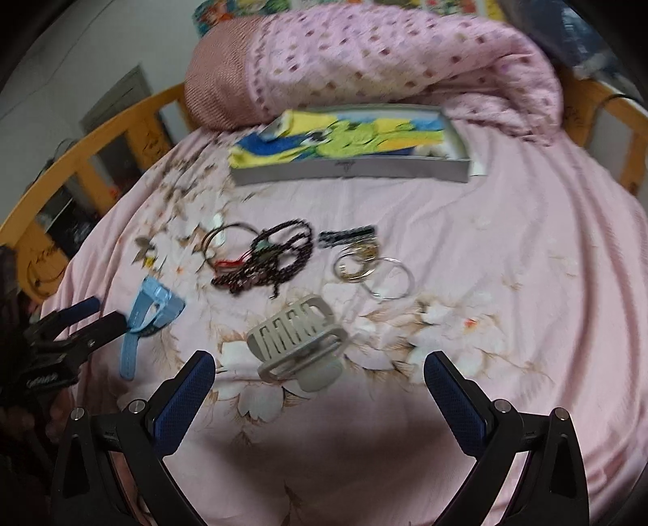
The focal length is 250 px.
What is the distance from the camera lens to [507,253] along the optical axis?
17.9cm

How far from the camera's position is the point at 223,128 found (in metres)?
0.536

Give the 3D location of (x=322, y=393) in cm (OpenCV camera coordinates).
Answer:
(0.2, 7.3, 15.2)

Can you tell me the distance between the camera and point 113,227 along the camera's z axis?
13.36 inches

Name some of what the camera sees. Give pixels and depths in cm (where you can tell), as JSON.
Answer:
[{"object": "grey box", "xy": [352, 172], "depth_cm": 29.4}, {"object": "thin bangle", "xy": [391, 279]}]

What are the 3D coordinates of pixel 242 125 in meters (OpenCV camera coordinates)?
(-0.201, -0.408, 0.535)

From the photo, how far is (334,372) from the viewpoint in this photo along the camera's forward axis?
159 millimetres

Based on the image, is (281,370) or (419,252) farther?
(419,252)

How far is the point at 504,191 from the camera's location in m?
0.226

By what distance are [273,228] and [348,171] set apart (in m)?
0.130

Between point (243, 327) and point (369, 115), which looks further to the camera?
point (369, 115)

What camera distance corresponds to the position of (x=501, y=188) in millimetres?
230

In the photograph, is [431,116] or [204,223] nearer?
[204,223]

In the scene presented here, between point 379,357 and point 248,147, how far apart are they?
392 millimetres

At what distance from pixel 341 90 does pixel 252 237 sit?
38.4 centimetres

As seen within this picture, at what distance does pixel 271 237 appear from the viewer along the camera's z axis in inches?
10.05

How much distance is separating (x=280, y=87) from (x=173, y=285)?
1.474 feet

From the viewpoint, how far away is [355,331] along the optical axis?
0.174 metres
